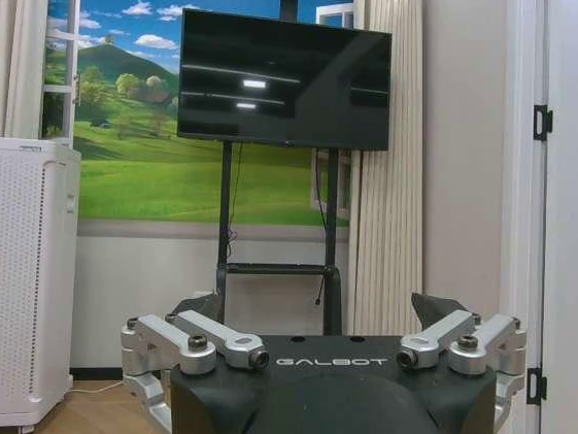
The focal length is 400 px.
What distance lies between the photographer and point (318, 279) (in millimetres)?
2051

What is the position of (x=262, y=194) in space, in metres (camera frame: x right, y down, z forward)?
(-0.134, -0.114, 2.014)

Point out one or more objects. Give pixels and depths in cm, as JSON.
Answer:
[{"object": "television", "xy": [282, 77], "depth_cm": 177.3}]

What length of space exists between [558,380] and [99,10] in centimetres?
246.5

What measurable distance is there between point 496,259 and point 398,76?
100.4cm

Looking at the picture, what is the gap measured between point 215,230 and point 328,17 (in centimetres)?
123.8

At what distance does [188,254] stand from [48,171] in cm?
73.8

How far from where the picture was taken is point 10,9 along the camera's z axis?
1754 millimetres

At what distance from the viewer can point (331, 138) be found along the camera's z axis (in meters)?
1.816

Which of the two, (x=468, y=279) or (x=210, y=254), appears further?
(x=210, y=254)

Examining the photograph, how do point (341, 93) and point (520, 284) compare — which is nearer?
point (520, 284)

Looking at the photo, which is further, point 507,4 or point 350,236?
point 350,236

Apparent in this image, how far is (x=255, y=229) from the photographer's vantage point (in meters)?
2.012

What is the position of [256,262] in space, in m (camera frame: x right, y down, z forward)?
(-0.164, 0.224, 2.015)

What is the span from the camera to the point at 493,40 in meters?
1.499

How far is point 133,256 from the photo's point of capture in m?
1.948

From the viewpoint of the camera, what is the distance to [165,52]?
6.416 ft

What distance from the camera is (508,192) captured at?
4.528 feet
